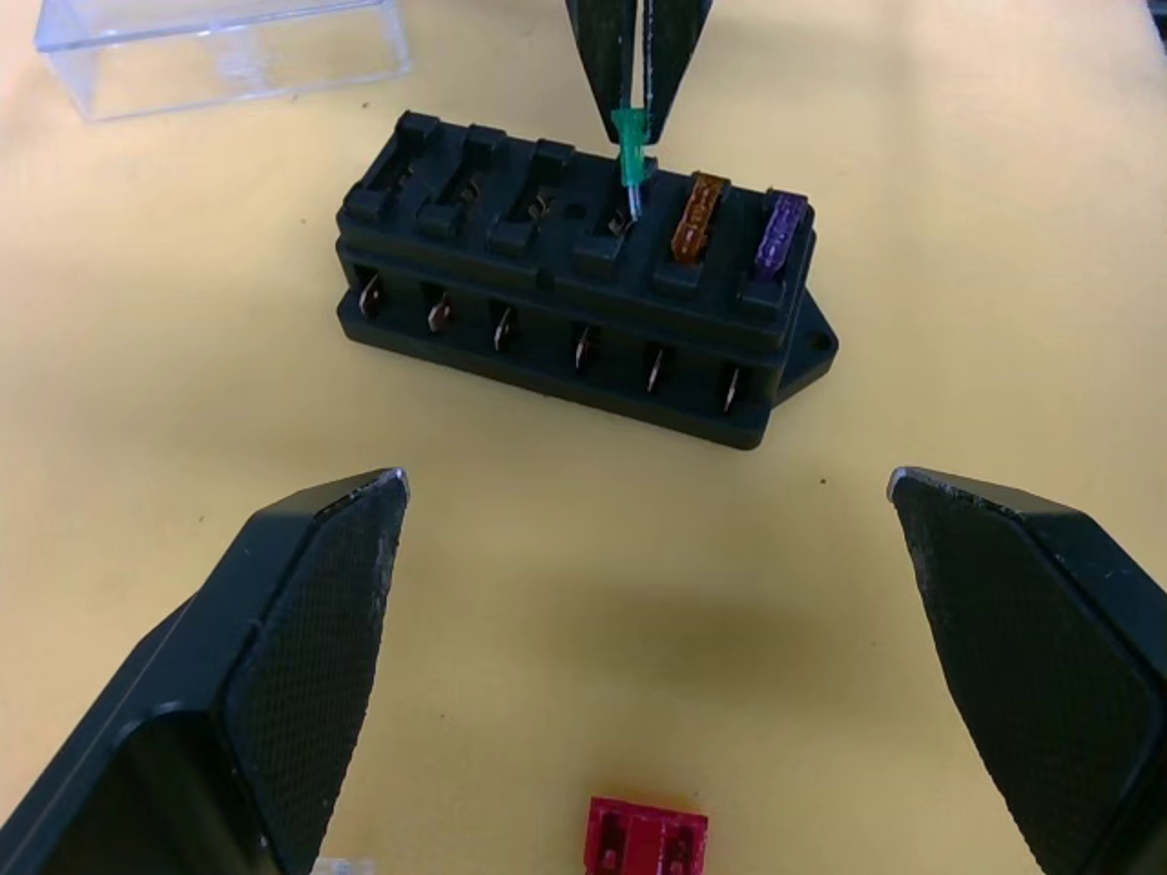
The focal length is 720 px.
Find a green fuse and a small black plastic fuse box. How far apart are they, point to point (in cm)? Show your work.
Green fuse: pixel (629, 119), depth ≈ 12.8 cm
Small black plastic fuse box: pixel (496, 259), depth ≈ 13.4 cm
Offset across the image ≈ 3.4 cm
Depth offset = 13.4 - 12.8 = 0.6 cm
Straight-line distance = √(offset across the image² + depth offset²) = √(3.4² + 0.6²) = 3.5 cm
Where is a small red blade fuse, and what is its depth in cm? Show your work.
Position in the image: (633, 839)
Edges: (588, 835), (704, 846)
Size in pixels = √((704 - 588)² + (846 - 835)²) = 117 px
True size ≈ 1.8 cm
Distance = focal length · true size / size in pixels = 720 · 1.8 / 117 = 11.1 cm
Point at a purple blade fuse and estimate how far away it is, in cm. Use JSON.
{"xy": [788, 210], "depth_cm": 12.9}
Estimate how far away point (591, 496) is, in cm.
14.1
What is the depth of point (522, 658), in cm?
12.4
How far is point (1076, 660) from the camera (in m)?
0.065
